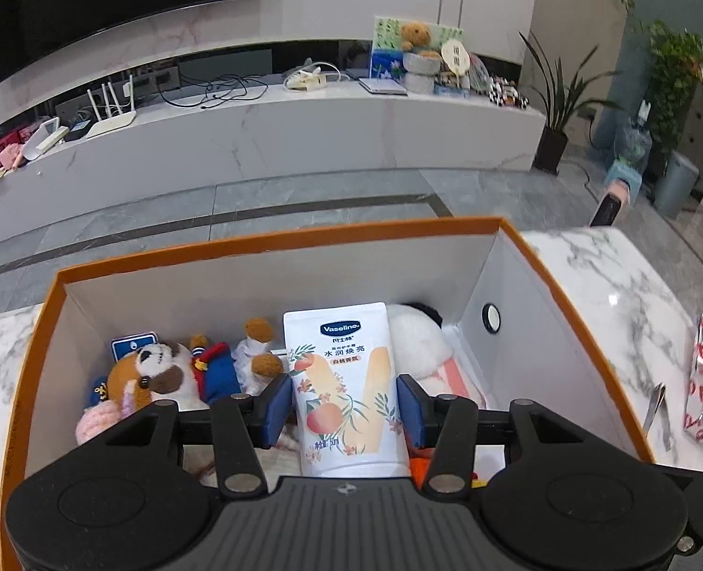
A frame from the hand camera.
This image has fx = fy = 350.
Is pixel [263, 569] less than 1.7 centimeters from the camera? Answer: nope
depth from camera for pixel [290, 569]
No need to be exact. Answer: 4 centimeters
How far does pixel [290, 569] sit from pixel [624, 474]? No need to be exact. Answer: 7 centimeters
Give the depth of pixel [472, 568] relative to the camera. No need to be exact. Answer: 4 centimeters
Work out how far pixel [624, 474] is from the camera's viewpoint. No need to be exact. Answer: 5 centimeters
